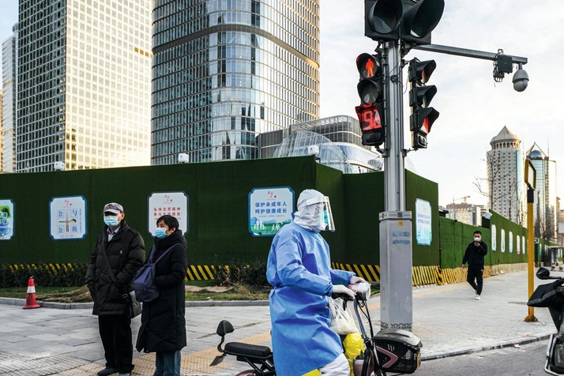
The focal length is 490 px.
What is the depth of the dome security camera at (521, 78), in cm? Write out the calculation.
Edges: (520, 68), (520, 92)
True size ≈ 38.2 cm
Apparent size = 92 - 68 = 24 px
Distance = focal length · true size / apparent size = 490 · 38.2 / 24 = 779.9 cm
